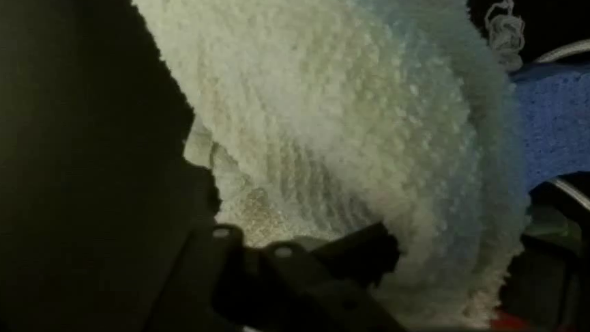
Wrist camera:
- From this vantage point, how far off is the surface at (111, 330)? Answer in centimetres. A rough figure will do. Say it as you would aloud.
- Twenty-nine centimetres.
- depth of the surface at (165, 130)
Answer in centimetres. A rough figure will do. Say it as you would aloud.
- Twenty-four centimetres.
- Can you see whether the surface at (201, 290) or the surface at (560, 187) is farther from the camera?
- The surface at (560, 187).
